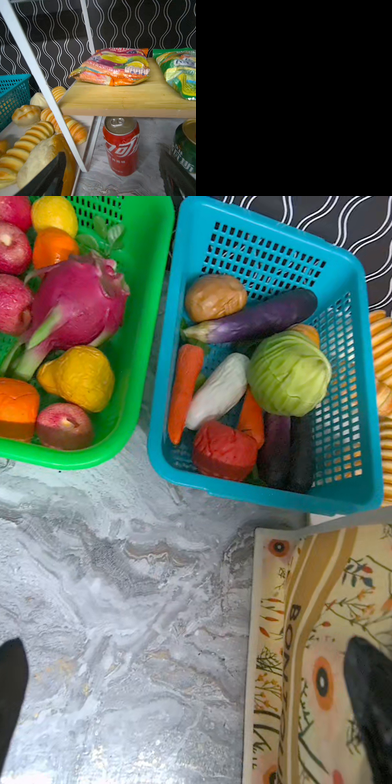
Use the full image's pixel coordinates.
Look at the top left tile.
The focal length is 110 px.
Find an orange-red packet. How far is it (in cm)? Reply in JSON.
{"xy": [112, 68], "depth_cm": 17.7}
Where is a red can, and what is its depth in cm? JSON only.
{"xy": [121, 145], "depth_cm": 16.7}
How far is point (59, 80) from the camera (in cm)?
45.7
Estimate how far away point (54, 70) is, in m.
0.437
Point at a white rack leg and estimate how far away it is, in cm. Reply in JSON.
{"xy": [43, 85], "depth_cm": 12.8}
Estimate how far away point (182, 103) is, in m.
0.134
